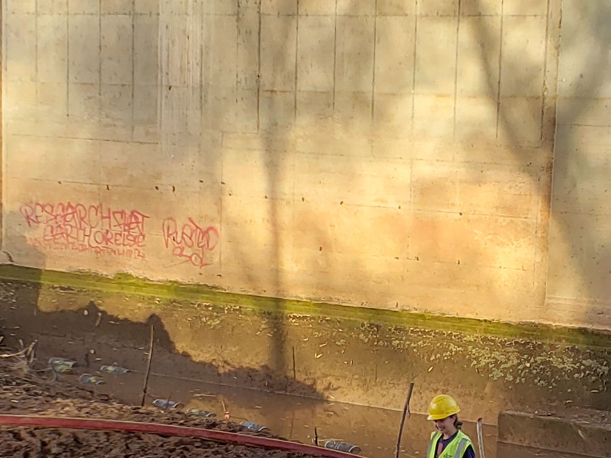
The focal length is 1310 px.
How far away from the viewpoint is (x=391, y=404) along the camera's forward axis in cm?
1488

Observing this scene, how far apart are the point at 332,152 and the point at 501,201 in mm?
2218

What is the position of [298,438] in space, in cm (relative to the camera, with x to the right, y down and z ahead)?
(-6, 215, 1337)

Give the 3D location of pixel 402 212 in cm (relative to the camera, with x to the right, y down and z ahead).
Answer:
(111, -18, 1472)

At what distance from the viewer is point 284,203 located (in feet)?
51.3

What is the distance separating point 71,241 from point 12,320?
4.58ft

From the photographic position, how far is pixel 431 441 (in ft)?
30.8

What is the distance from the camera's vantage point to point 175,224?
16466mm

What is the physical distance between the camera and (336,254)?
50.1ft

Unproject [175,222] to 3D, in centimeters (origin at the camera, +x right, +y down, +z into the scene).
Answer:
(-155, -6, 1645)

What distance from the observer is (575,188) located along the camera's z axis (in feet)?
44.3

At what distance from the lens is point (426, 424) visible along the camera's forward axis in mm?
14206

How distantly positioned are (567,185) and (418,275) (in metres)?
2.08

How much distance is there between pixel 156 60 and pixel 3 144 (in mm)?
2662

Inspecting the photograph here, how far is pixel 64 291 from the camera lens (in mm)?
17370

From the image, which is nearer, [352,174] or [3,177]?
[352,174]

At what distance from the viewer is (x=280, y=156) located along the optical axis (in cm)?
1561

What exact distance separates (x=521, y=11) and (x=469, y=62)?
786 millimetres

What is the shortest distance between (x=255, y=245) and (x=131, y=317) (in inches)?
82.6

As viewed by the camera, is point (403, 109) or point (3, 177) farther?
point (3, 177)
